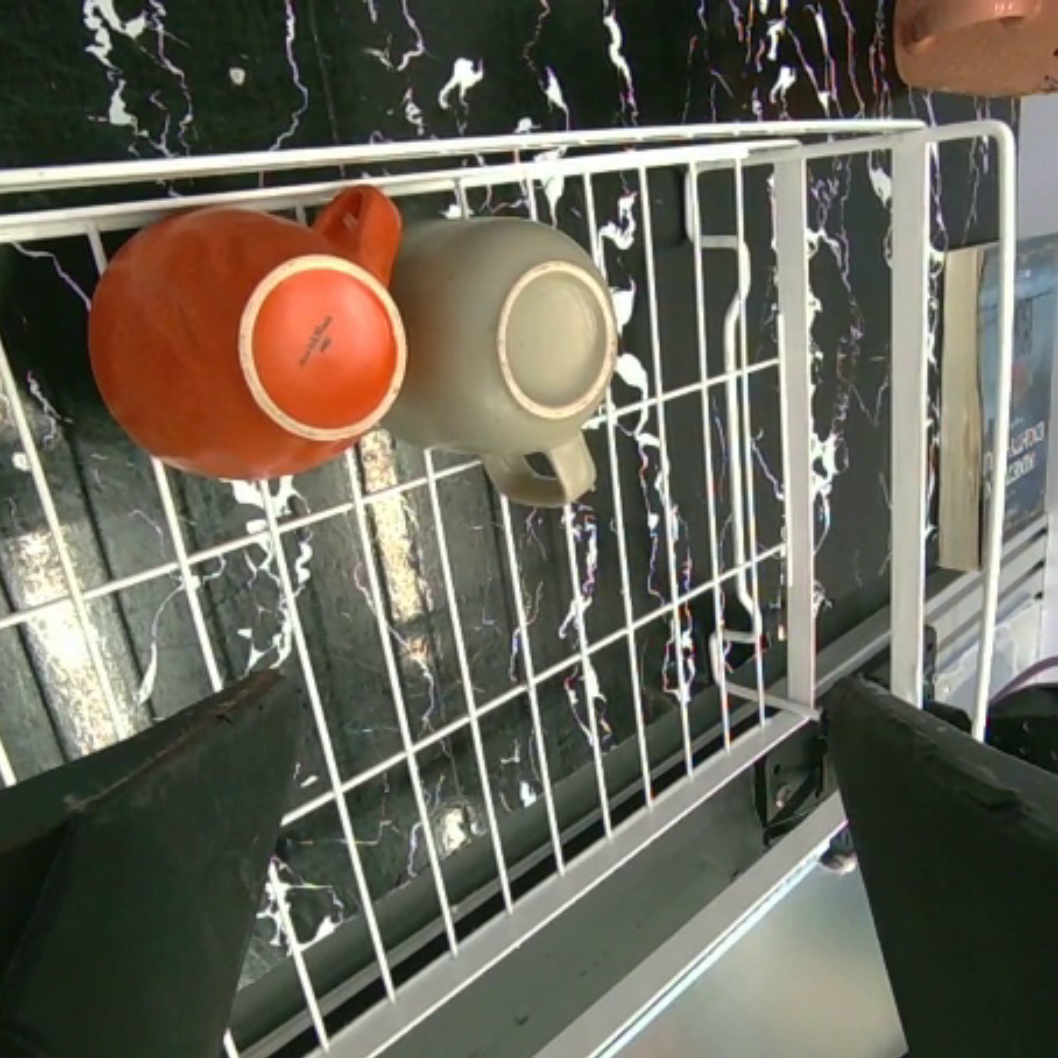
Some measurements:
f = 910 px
In the photo, is the mug seen at (245, 332) right or left of the dish rack seen at (732, 681)? Left.
Quick check: is the mug seen at (245, 332) more than 4 centimetres wide? Yes.
Which direction on screen, down or up, brings the dish rack seen at (732, 681) to the mug seen at (245, 332)? Up.
In camera depth, does carrying the mug seen at (245, 332) to the dish rack seen at (732, 681) take it farther from the lens or closer to the lens? Farther.
